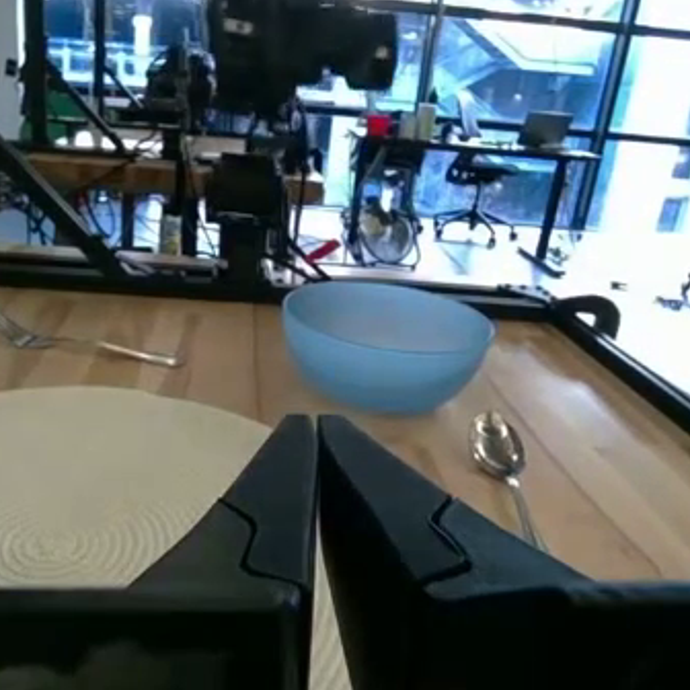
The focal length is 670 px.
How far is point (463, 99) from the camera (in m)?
4.304
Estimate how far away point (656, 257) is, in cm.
437.0
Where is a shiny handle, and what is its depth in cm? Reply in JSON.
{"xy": [161, 360], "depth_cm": 58.6}
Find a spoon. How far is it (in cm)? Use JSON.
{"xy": [495, 440], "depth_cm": 46.7}
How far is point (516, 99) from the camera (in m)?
4.289
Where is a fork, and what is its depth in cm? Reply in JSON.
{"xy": [19, 337], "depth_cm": 60.7}
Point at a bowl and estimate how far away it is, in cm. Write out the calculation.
Location: (362, 358)
Endpoints: (287, 339), (483, 357)
Apparent span = √((483 − 287)² + (357 − 339)²) = 197 px
True span ≈ 14.9 cm
Depth = focal length × true span ÷ apparent span = 670 × 14.9 ÷ 197 = 50.7 cm
